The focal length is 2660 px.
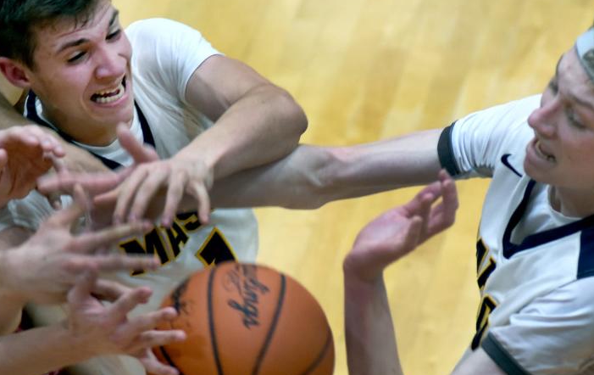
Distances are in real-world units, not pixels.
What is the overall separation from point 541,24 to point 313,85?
107 centimetres

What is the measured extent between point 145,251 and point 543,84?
4.77 m

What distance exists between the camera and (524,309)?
5795 mm

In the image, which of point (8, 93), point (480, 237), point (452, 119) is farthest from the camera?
point (452, 119)

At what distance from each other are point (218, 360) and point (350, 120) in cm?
593

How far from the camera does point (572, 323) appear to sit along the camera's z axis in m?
5.64

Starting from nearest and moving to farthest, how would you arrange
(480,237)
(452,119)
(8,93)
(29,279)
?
(29,279)
(480,237)
(8,93)
(452,119)

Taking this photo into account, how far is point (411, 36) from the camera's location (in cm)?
1198

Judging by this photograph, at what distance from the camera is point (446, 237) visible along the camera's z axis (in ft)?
35.8

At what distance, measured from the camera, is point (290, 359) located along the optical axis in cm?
566

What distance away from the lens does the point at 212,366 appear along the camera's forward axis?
18.4ft

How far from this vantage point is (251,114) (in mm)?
6674

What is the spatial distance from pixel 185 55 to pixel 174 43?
0.06m

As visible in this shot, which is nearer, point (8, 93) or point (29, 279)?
point (29, 279)

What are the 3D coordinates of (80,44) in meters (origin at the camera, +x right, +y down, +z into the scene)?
(-0.55, -0.36, 6.70)

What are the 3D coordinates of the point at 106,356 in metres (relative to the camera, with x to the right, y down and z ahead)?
(-0.52, 0.46, 7.25)

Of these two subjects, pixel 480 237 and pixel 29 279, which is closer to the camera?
pixel 29 279

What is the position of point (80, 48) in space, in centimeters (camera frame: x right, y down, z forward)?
(-55, -35, 671)

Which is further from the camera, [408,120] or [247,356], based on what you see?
[408,120]

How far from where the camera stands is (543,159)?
231 inches

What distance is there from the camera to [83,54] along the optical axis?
6.72 metres

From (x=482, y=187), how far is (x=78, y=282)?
577 centimetres

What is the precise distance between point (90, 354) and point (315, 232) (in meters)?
5.25
